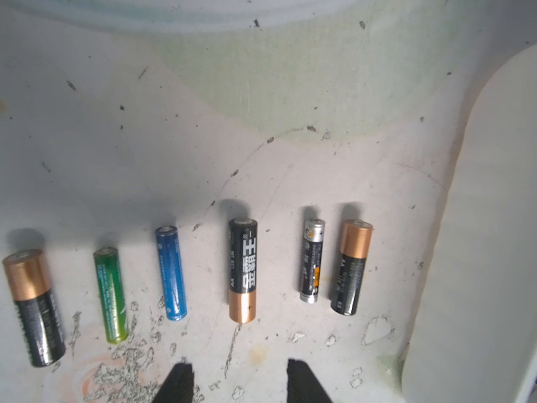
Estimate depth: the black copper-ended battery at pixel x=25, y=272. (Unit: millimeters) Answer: ~115 mm
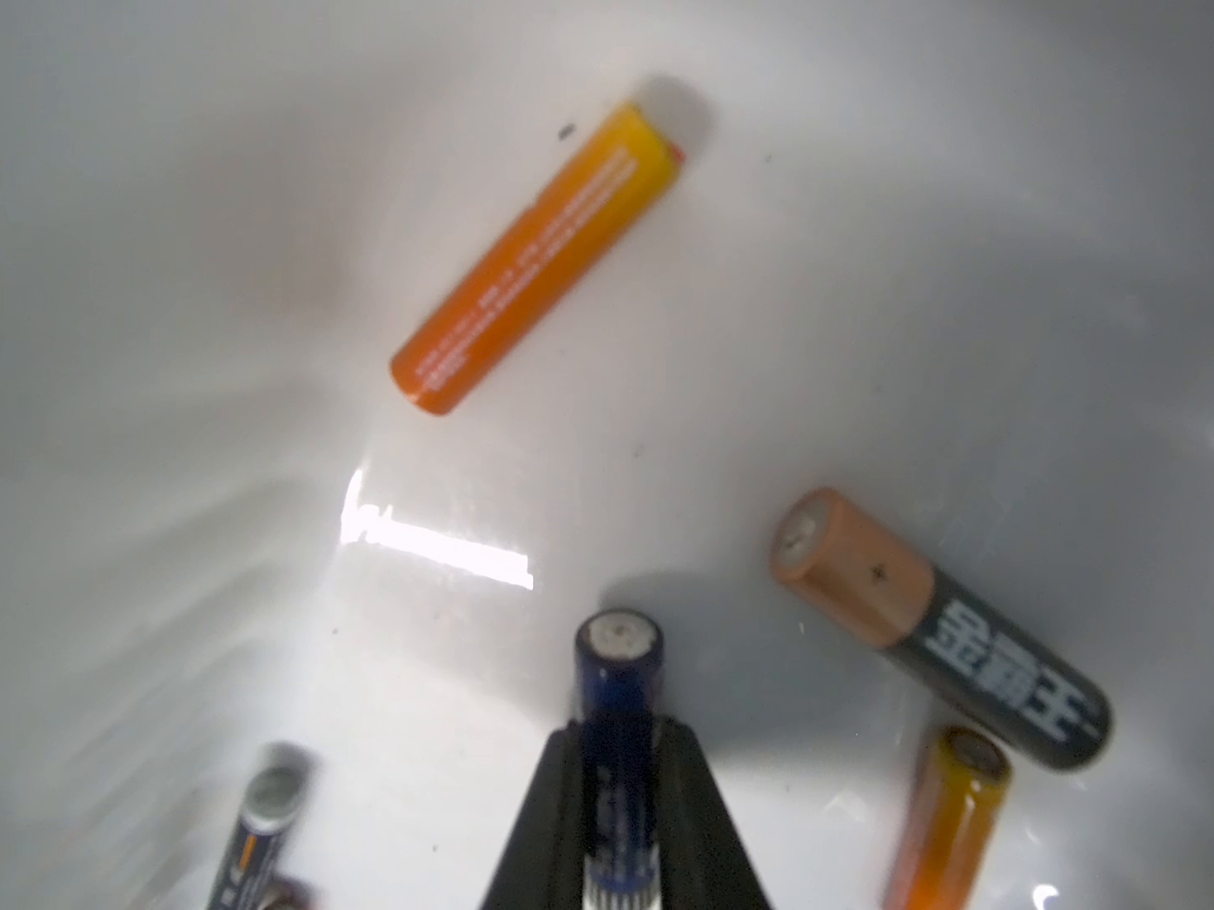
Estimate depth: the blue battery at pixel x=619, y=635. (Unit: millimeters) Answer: ~85 mm
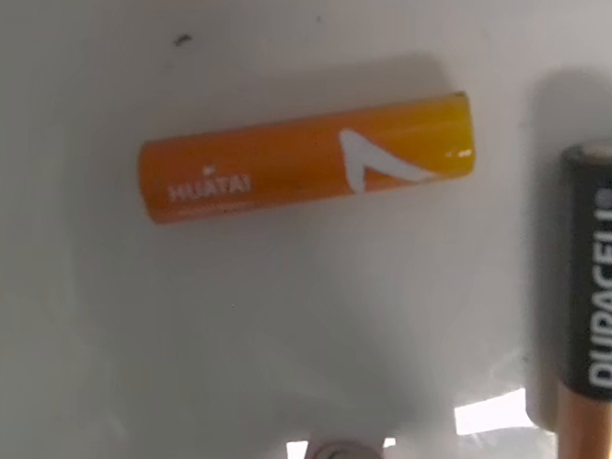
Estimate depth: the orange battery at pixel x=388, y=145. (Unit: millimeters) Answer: ~83 mm
